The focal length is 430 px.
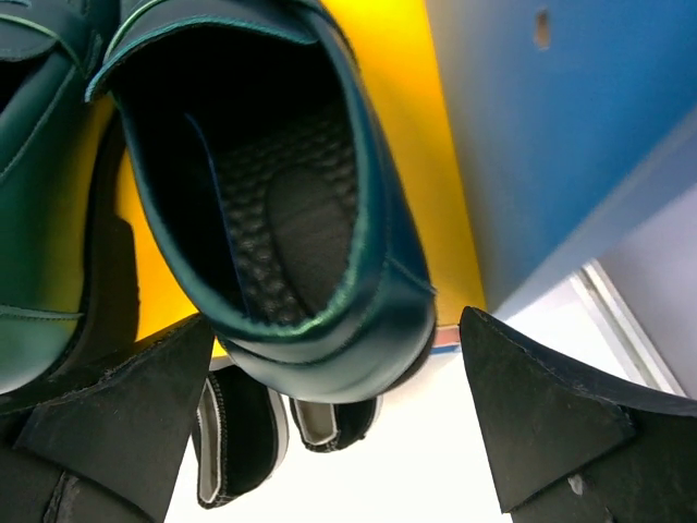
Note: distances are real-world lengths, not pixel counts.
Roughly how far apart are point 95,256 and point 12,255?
1.81 inches

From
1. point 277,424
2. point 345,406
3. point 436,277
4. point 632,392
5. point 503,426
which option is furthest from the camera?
point 277,424

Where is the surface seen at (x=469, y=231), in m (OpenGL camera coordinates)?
(0.054, 0.015, -0.193)

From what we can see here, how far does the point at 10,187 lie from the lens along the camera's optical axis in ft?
0.492

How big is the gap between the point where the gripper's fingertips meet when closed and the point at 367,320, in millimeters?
47

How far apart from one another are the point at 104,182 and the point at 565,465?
0.743ft

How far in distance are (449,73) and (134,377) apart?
0.170 metres

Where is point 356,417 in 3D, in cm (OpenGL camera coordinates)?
(0.4, -9.4, -26.3)

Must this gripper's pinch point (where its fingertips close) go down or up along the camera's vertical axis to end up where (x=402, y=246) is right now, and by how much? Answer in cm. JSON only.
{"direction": "up", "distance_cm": 2.4}

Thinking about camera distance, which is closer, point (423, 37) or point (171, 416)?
point (171, 416)

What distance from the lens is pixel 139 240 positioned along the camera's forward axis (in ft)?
0.733

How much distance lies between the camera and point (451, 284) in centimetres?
18.8

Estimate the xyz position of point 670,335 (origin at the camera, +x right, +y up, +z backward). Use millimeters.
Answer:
(313, -69, -416)

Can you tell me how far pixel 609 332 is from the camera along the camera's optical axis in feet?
1.421

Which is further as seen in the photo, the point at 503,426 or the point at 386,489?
the point at 386,489

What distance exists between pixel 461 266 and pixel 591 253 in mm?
97

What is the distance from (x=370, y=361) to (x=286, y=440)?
0.214 m

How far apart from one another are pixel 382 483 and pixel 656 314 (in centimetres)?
31.9

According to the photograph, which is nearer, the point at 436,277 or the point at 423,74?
the point at 436,277

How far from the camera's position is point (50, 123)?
17.0 cm

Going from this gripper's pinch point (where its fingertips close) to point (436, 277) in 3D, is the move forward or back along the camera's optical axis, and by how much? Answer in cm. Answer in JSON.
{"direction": "forward", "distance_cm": 4.1}

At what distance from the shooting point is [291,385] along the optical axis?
0.122m

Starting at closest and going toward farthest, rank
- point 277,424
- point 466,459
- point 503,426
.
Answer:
point 503,426 → point 277,424 → point 466,459

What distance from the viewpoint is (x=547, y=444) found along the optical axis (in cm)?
8.4

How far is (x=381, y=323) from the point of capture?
10.9 centimetres

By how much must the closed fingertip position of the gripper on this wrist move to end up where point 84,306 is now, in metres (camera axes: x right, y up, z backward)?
(-0.107, 0.002, -0.030)

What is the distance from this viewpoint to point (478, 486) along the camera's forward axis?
16.23 inches
